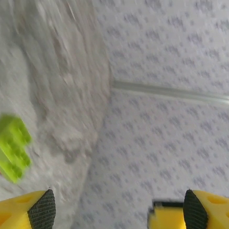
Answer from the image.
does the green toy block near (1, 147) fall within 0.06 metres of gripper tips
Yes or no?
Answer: no
